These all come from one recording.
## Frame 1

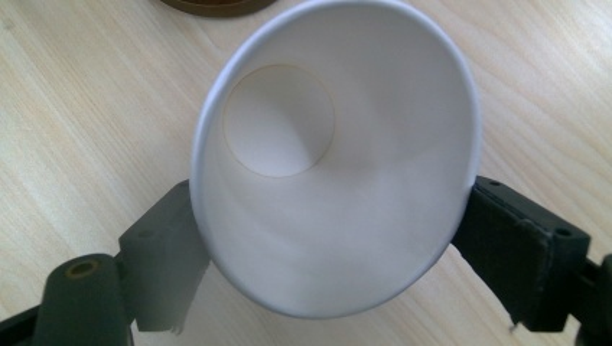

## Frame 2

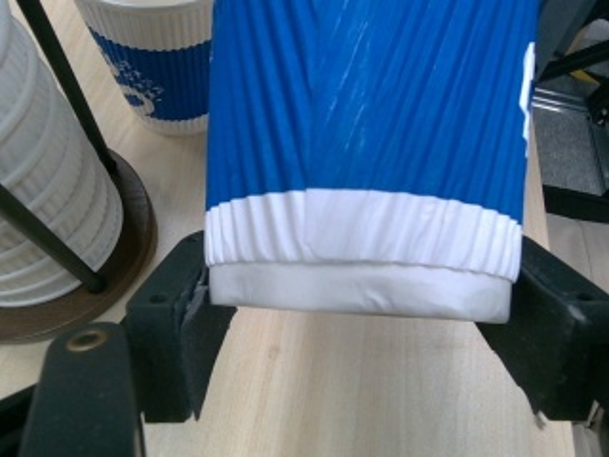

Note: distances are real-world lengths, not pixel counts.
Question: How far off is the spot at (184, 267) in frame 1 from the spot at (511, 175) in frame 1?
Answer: 18.8 centimeters

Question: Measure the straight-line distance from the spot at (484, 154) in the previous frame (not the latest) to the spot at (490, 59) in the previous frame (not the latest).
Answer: 5.9 centimeters

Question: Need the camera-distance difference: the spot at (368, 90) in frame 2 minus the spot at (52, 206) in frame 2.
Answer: -7.9 centimeters

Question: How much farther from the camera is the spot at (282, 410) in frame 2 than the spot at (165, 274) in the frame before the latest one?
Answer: 12.1 centimeters

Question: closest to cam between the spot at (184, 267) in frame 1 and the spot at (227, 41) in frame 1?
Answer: the spot at (184, 267) in frame 1

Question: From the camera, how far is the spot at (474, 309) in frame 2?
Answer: 6.5 centimeters

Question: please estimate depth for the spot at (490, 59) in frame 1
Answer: 18.9 centimeters

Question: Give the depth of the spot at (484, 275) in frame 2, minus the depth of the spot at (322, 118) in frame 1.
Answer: -8.6 centimeters

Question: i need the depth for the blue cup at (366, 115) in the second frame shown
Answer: 6.1 centimeters

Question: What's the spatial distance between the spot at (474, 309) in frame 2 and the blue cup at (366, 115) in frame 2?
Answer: 3.5 centimeters

